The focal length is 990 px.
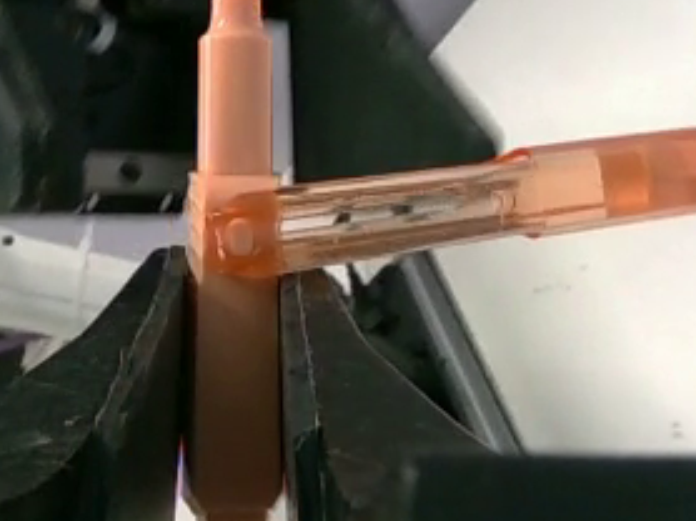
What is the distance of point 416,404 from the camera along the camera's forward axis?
0.298ft

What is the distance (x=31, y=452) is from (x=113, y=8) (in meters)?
0.187

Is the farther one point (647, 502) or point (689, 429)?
point (689, 429)

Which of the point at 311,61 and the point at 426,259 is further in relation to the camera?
the point at 426,259

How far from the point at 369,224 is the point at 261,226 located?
0.015 m

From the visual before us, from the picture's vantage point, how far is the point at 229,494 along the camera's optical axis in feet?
0.411

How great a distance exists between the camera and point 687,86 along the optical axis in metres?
0.587

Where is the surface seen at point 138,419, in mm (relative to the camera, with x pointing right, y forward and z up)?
(-20, 97, -15)

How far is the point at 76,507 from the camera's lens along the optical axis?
71 mm

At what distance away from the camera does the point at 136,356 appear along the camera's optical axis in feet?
0.332

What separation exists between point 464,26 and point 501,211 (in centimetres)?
67.3

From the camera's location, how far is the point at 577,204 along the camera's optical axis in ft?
0.458

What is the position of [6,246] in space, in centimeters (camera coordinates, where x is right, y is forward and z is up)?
(-20.1, 56.8, 0.8)

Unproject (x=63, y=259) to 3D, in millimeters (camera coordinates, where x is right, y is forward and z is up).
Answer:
(-170, 580, 1)

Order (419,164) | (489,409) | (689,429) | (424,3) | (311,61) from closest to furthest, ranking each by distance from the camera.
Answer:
1. (419,164)
2. (311,61)
3. (689,429)
4. (489,409)
5. (424,3)

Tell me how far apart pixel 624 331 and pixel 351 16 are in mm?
391

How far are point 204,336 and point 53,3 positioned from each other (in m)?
0.140

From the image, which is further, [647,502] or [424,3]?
[424,3]

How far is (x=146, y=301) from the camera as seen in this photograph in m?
0.120

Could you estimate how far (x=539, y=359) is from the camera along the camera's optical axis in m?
0.611

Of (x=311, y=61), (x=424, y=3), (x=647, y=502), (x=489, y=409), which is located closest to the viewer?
(x=647, y=502)

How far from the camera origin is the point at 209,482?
125 millimetres
